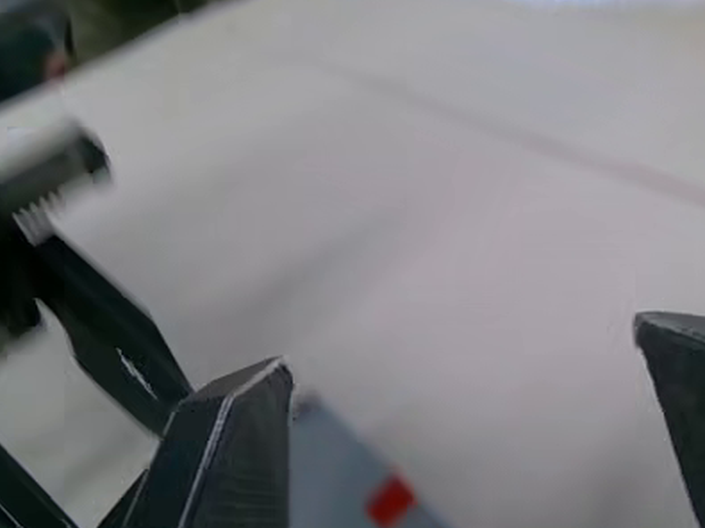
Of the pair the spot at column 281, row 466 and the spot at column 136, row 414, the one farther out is the spot at column 136, row 414.
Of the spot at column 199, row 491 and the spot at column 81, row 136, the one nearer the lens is the spot at column 199, row 491.
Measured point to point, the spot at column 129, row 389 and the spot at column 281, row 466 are 10.5 cm apart.
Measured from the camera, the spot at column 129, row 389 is 18.3 cm away.
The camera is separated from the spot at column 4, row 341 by 16.3 cm.
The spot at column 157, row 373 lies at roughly 17.8 cm from the camera.
